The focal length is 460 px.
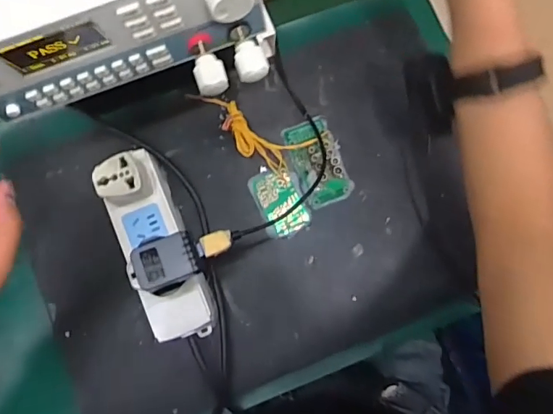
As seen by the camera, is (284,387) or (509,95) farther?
(284,387)

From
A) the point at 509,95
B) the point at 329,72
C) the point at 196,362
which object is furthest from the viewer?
the point at 329,72

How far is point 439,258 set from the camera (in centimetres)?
43.7

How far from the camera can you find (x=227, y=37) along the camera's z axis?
1.108ft

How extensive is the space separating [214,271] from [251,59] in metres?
0.20

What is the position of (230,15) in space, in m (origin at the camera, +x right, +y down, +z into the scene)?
(-0.029, -0.123, 0.299)

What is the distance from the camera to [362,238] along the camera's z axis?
1.462ft

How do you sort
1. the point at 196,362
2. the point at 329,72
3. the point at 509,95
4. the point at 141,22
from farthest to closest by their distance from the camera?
the point at 329,72
the point at 196,362
the point at 509,95
the point at 141,22

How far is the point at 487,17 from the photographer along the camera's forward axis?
32.4 centimetres

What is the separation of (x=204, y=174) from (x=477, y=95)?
0.25 metres

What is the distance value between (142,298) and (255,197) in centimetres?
13.9

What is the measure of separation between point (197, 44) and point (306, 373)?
11.70 inches

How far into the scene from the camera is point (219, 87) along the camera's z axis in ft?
1.07

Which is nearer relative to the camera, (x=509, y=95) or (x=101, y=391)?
(x=509, y=95)

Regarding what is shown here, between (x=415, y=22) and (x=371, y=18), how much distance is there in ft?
0.15

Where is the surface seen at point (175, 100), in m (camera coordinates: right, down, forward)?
(-0.100, -0.105, 0.460)

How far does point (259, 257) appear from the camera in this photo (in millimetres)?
445

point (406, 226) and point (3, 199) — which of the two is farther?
point (406, 226)

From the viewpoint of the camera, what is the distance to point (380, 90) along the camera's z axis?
458 mm

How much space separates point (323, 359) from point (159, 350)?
15.1cm

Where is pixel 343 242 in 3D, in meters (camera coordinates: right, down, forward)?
(0.064, 0.035, 0.445)

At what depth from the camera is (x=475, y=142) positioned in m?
0.35

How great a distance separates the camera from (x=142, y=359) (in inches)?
16.84
